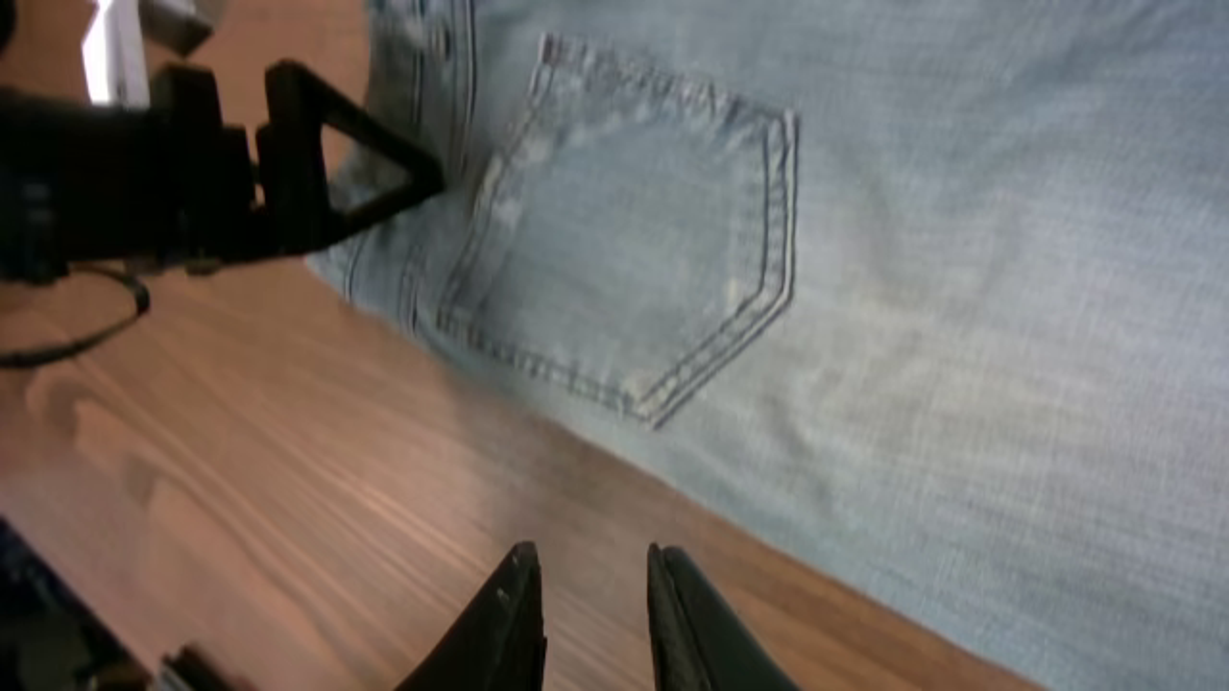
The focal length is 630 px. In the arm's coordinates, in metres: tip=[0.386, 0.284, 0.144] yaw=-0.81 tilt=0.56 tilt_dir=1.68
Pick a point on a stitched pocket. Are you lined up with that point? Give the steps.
Stitched pocket: pixel (621, 279)
Where the gripper would land: (795, 403)
Error right in the image ≈ -0.069 m
Error up in the image ≈ 0.045 m
Image right, in the arm's axes = (cos(yaw), sin(yaw)) = (cos(-0.81), sin(-0.81)) = (0.689, -0.724)
Image up, in the arm's axes = (-sin(yaw), cos(yaw)) = (0.724, 0.689)
Move = error right × image right + error up × image up = -0.069 × (0.689, -0.724) + 0.045 × (0.724, 0.689) = (-0.015, 0.081) m
Target = tip + move = (0.386, 0.284) + (-0.015, 0.081) = (0.371, 0.365) m
Distance to move = √((-0.015)² + 0.081²) = 0.082 m
Lined up (within 0.02 m)? 0.082 ≥ 0.02, so no
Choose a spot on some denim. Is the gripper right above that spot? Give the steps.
Denim: pixel (817, 246)
Where the gripper would land: (795, 403)
Error right in the image ≈ 0.005 m
Error up in the image ≈ 0.057 m
Image right, in the arm's axes = (cos(yaw), sin(yaw)) = (cos(-0.81), sin(-0.81)) = (0.689, -0.724)
Image up, in the arm's axes = (-sin(yaw), cos(yaw)) = (0.724, 0.689)
Move = error right × image right + error up × image up = 0.005 × (0.689, -0.724) + 0.057 × (0.724, 0.689) = (0.045, 0.036) m
Target = tip + move = (0.386, 0.284) + (0.045, 0.036) = (0.431, 0.320) m
Distance to move = √(0.045² + 0.036²) = 0.058 m
Lined up (within 0.02 m)? 0.058 ≥ 0.02, so no
